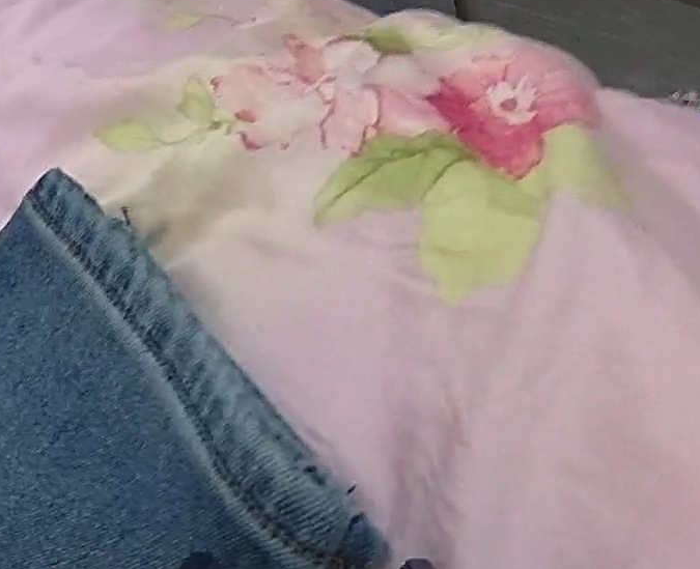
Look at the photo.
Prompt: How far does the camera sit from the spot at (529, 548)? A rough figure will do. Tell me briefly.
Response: Roughly 15 cm.

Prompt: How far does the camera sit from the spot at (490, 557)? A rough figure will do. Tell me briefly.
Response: Roughly 15 cm.

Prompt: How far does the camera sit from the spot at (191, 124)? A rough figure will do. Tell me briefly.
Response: Roughly 26 cm.

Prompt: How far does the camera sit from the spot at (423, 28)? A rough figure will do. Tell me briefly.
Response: Roughly 29 cm.

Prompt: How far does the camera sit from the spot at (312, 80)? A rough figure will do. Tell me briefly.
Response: Roughly 27 cm.

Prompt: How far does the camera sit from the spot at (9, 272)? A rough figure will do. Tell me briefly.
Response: Roughly 21 cm.

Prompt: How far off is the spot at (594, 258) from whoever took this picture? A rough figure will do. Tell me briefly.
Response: Maybe 19 cm.

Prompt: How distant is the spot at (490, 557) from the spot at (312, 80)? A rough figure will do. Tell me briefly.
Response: The distance is about 17 cm.

